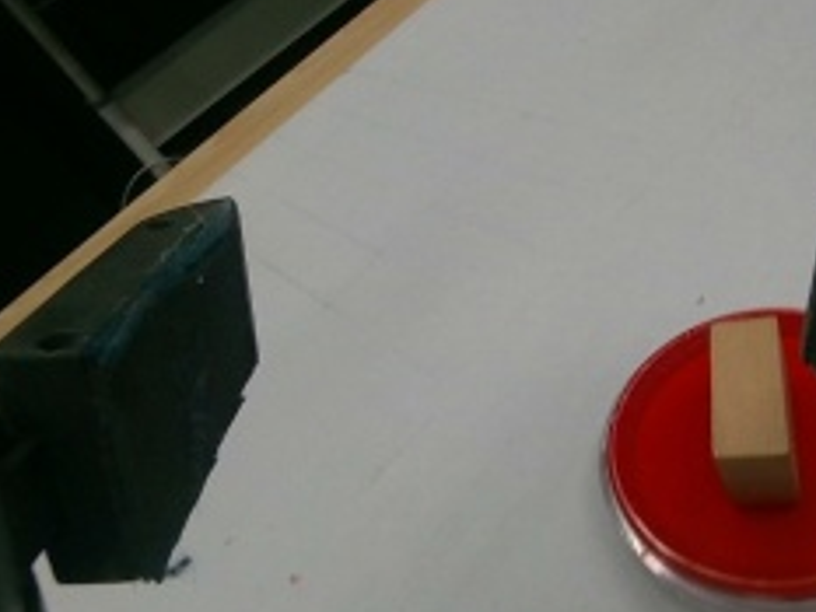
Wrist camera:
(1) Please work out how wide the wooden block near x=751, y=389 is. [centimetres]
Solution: 1.5 centimetres
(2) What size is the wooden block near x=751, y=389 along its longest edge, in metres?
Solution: 0.040 metres
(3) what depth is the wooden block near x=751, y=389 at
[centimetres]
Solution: 16.3 centimetres
